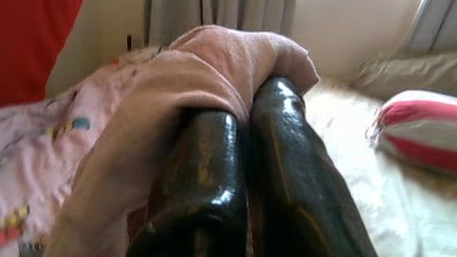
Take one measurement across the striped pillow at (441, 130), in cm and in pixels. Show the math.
Physical size ≈ 19.5 cm
Edges: (434, 168), (449, 96)
Size in the image = √((449 - 434)² + (168 - 96)²) = 74 px
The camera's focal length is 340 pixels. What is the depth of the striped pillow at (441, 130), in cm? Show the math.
Distance from the camera = focal length × physical size / size in the image = 340 × 19.5 / 74 = 89.6 cm
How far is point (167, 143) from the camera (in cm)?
7.7
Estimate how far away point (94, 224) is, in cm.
9.4
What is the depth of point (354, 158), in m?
1.076
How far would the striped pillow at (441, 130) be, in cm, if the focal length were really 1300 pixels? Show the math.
Distance from the camera = focal length × physical size / size in the image = 1300 × 19.5 / 74 = 342.6 cm
